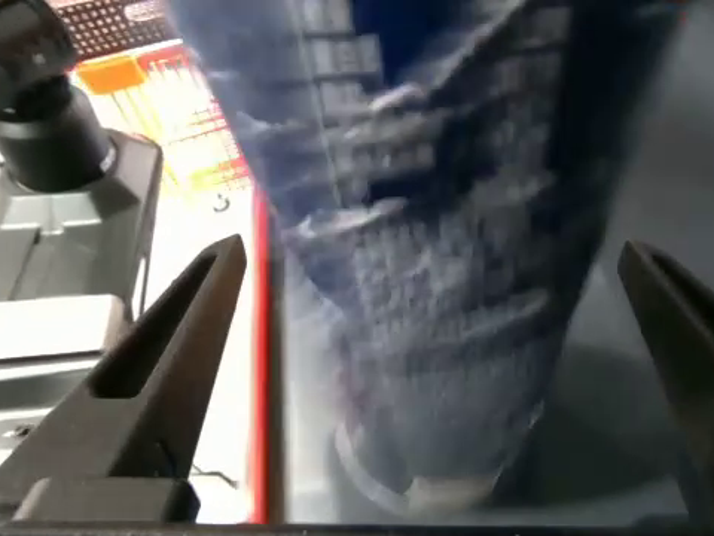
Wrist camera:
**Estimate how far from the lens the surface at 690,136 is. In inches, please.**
Roughly 9.4 in from the viewpoint.

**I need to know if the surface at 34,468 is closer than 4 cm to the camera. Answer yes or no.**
no

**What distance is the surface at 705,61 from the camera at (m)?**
0.271 m or so.

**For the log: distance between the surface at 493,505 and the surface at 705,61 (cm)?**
About 28.4 cm.

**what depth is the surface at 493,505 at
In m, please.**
It's roughly 0.163 m from the lens.

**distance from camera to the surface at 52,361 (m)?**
Estimated at 0.374 m.

